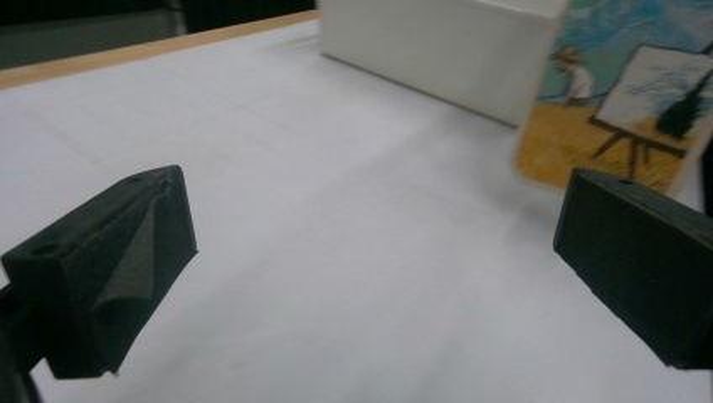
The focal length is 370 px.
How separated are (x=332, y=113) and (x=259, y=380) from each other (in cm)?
23.9

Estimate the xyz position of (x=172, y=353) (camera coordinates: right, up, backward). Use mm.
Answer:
(-77, -63, -151)

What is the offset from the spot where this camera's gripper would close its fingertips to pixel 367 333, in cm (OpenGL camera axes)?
(0.0, -6.5, -6.0)

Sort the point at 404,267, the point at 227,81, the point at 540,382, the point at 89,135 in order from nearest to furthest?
the point at 540,382, the point at 404,267, the point at 89,135, the point at 227,81

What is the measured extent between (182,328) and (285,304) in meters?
0.045

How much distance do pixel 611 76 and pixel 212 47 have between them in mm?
408

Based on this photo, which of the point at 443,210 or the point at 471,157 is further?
the point at 471,157

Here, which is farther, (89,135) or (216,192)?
(89,135)

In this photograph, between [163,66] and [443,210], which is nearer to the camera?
[443,210]

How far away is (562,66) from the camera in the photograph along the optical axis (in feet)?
0.648

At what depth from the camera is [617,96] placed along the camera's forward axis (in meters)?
0.188

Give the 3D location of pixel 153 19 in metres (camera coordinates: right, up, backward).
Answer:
(-0.910, 0.820, -1.623)

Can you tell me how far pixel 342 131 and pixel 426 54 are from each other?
121mm

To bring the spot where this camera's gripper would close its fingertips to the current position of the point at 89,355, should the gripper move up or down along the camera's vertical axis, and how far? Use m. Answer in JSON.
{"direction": "down", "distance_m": 0.029}

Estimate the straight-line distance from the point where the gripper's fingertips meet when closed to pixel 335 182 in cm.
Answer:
14.6

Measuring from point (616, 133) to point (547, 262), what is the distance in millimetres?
80

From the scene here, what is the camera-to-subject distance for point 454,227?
228 millimetres

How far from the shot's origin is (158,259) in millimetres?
74

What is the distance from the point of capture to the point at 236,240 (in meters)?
0.202

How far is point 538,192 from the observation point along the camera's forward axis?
26.7 cm

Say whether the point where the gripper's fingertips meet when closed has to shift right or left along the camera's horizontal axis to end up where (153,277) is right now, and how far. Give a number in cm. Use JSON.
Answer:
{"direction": "left", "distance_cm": 4.5}

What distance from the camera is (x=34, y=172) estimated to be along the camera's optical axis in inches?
9.04

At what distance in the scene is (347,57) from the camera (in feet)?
1.344

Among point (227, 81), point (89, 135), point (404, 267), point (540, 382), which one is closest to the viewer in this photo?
point (540, 382)

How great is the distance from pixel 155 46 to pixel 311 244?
38.5 cm

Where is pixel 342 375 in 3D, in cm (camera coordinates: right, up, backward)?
(-0.6, -7.2, -15.1)

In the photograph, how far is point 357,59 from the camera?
402mm
